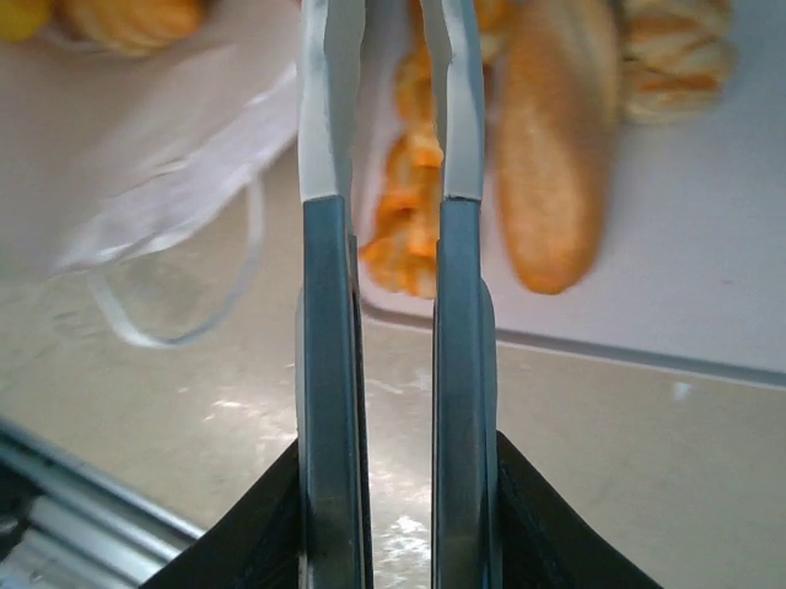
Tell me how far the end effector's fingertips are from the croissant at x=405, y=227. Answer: 0.224 meters
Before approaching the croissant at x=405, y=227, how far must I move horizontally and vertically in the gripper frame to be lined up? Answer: right: 0.003 meters; down: 0.033 meters
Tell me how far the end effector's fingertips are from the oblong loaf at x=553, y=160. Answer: 0.217 meters
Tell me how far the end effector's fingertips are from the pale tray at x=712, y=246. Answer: 0.289 meters
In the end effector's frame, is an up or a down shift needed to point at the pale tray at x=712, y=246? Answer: down
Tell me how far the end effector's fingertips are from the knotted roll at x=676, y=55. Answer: 0.280 meters
